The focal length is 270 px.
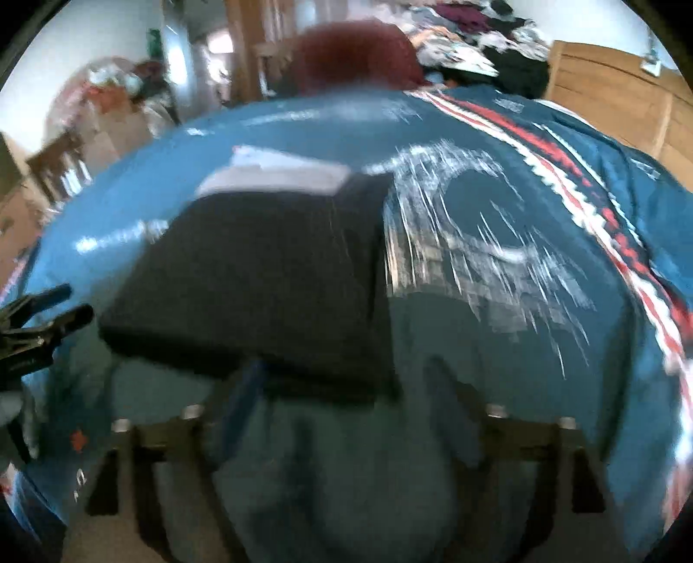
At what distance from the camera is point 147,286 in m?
0.191

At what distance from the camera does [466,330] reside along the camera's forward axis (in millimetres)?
171

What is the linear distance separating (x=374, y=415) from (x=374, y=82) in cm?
144.0

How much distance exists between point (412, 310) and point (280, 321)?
9.5cm

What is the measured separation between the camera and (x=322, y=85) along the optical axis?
1.127m

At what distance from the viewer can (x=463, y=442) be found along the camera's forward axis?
0.067 meters

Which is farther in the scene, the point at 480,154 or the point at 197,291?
the point at 480,154

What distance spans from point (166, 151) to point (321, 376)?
79.4 cm

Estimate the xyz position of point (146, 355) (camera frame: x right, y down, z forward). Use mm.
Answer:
(-161, 55, 171)

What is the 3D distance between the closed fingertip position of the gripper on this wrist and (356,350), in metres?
0.023

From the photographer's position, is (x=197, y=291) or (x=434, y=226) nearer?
(x=197, y=291)

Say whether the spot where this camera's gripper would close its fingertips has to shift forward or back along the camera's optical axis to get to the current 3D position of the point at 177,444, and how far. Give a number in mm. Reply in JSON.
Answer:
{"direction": "back", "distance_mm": 74}

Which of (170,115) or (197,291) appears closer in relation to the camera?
(197,291)

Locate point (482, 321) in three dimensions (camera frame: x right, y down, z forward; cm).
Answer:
(10.2, 2.4, 17.2)

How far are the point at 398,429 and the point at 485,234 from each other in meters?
0.197

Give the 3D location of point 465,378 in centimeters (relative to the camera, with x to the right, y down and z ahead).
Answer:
(7.8, 5.7, 14.9)

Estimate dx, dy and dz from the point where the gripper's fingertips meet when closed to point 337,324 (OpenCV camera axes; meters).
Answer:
(-0.004, -0.015, 0.033)

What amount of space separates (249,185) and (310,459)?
0.982 feet

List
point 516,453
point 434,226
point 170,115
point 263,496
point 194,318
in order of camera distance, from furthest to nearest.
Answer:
point 170,115 > point 434,226 > point 194,318 > point 263,496 > point 516,453

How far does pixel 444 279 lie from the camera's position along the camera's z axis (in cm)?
20.7

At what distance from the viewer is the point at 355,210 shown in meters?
0.251

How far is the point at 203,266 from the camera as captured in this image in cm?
20.0

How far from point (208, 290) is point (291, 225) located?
0.302 ft

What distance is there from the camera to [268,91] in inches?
59.55

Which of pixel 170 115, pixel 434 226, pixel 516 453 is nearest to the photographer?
pixel 516 453

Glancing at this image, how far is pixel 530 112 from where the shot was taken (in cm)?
49.3

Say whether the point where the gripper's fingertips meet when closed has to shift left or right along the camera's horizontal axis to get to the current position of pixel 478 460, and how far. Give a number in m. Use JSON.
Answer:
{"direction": "right", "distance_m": 0.037}
